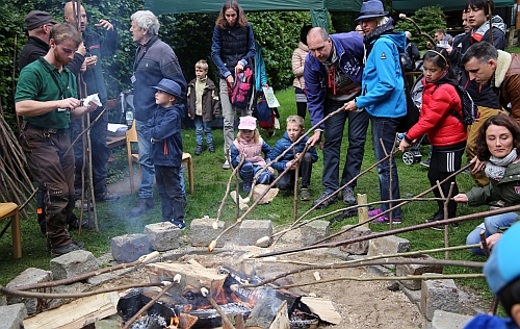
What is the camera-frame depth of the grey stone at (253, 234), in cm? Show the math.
Edges: (238, 232), (272, 232)
Real size across the view ≈ 34.0 cm
Size in pixels = 272 - 238 = 34 px
Focal length ≈ 540 px
Depth = focal length · real size / size in pixels = 540 · 34.0 / 34 = 540.0 cm
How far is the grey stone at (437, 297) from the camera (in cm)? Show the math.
Edges: (431, 279), (431, 320)
Real size across the view ≈ 28.9 cm
Size in pixels = 320 - 279 = 41 px
Depth = focal length · real size / size in pixels = 540 · 28.9 / 41 = 380.6 cm
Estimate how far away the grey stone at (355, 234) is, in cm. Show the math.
Edges: (339, 240), (368, 240)
Real size across the view ≈ 28.3 cm
Size in pixels = 368 - 339 = 29 px
Depth = focal length · real size / size in pixels = 540 · 28.3 / 29 = 527.0 cm
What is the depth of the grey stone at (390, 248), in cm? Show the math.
Edges: (367, 250), (409, 250)
Real size across the view ≈ 37.3 cm
Size in pixels = 409 - 367 = 42 px
Depth = focal length · real size / size in pixels = 540 · 37.3 / 42 = 479.6 cm
